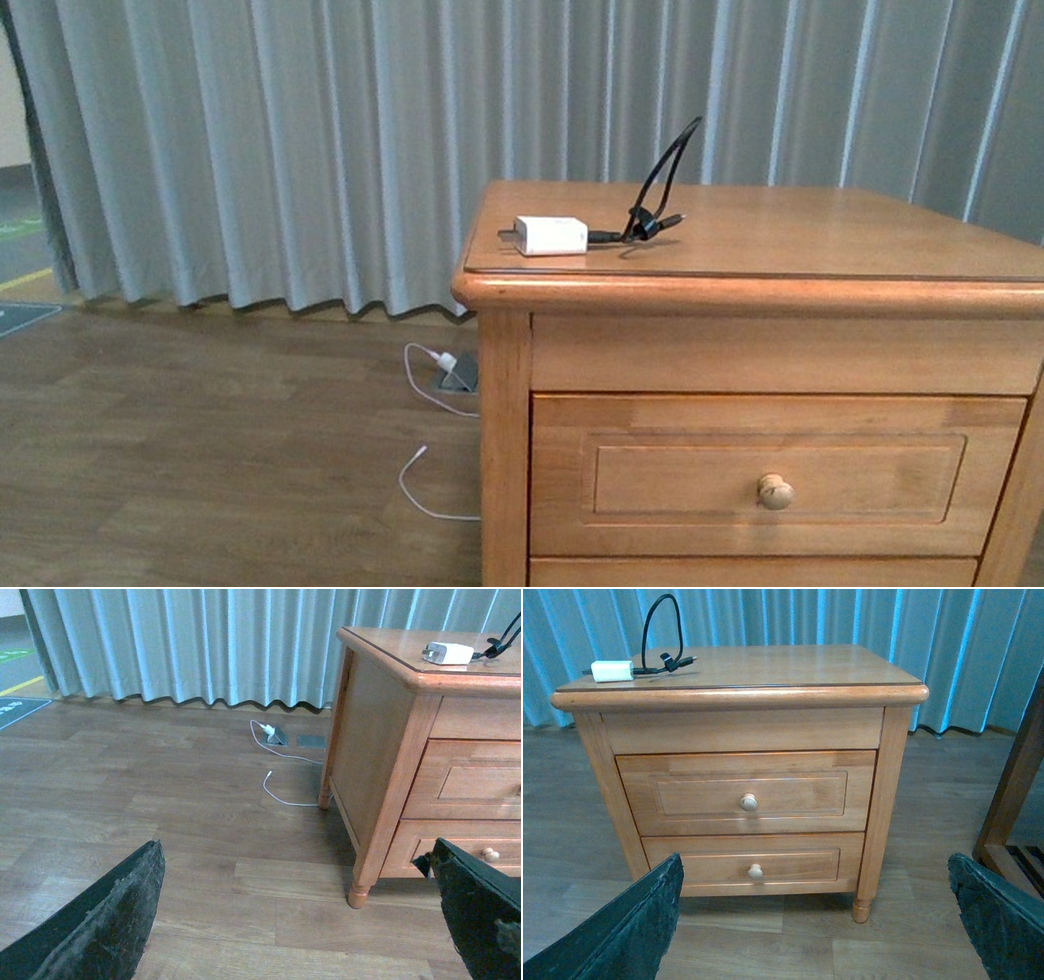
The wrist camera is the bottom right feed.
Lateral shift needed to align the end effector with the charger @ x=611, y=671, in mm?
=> I need to move sideways to line up with the charger @ x=611, y=671, and the move is 232 mm to the left.
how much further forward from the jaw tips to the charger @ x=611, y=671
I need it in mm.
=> Along the gripper's pointing direction, the charger @ x=611, y=671 lies ahead of the fingertips by 356 mm.
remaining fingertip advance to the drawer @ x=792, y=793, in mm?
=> For the fingertips to be even with the drawer @ x=792, y=793, the arm must advance 341 mm.
